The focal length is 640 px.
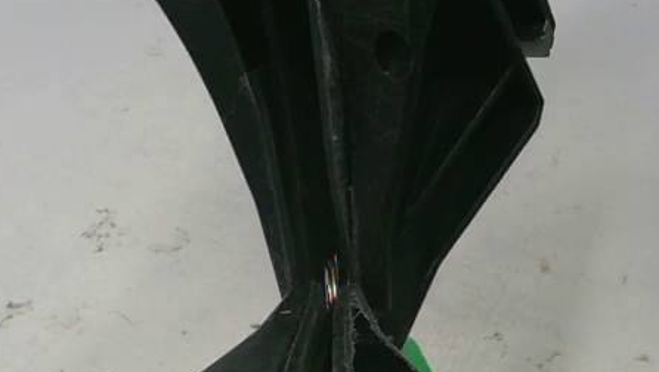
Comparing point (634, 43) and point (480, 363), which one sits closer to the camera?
point (480, 363)

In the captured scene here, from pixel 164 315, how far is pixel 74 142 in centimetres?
18.4

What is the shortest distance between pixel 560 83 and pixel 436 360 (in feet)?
0.873

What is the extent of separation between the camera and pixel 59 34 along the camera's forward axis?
1.925 feet

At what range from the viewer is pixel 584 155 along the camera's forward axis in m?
0.419

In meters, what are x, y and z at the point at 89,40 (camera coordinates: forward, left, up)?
(0.577, 0.211, 0.127)

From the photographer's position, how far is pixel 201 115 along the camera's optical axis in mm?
480

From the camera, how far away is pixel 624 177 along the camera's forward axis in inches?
15.78

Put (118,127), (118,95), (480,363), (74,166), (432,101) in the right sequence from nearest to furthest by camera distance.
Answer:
(432,101) → (480,363) → (74,166) → (118,127) → (118,95)

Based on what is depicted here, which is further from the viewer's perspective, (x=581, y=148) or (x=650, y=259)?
(x=581, y=148)

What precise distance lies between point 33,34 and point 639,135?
516 mm

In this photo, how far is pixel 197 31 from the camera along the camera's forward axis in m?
0.144

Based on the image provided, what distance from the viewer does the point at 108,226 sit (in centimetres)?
40.0

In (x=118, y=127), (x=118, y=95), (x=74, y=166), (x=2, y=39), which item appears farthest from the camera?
(x=2, y=39)

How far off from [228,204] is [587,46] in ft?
1.048

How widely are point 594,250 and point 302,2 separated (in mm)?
275

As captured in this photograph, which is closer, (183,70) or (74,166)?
(74,166)

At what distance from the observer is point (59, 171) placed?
17.49 inches

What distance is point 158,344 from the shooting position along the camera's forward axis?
332 mm

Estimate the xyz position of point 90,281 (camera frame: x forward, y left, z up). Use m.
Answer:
(0.368, 0.136, -0.055)

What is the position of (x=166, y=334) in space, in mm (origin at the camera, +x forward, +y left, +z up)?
(337, 86, -79)

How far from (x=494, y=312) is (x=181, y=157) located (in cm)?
23.7

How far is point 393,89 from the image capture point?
126mm
